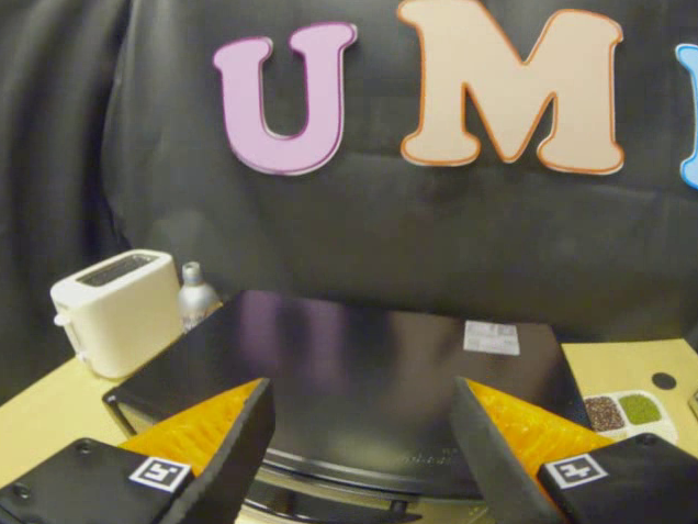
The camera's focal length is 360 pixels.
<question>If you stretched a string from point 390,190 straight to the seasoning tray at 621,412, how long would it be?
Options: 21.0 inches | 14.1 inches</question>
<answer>21.0 inches</answer>
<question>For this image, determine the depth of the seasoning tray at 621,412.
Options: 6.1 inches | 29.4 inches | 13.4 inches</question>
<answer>13.4 inches</answer>
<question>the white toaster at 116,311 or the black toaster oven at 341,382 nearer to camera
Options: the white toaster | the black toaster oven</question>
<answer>the black toaster oven</answer>
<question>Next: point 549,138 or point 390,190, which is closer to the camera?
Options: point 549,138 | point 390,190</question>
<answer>point 549,138</answer>
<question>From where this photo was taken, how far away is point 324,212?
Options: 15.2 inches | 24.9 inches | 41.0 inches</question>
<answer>24.9 inches</answer>
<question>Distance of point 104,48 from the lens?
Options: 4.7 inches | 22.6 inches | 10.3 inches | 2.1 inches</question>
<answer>22.6 inches</answer>
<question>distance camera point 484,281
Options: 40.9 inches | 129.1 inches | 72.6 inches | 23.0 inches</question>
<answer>23.0 inches</answer>
